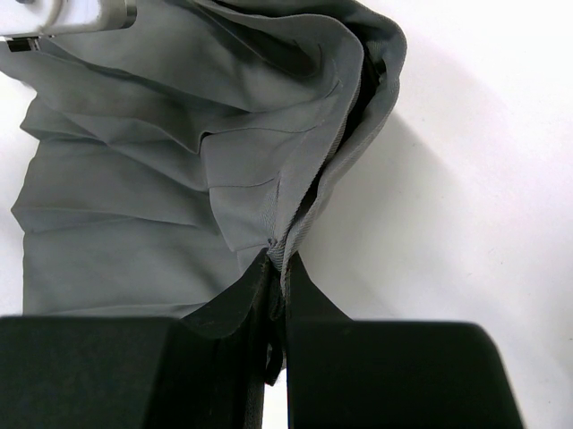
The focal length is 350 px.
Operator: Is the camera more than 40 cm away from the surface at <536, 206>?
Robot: no
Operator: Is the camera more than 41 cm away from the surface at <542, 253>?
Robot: no
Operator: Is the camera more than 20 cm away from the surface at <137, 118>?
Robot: yes
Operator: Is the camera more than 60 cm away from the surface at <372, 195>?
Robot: no
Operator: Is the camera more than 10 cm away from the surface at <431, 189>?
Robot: yes
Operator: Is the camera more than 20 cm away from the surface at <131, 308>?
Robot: yes
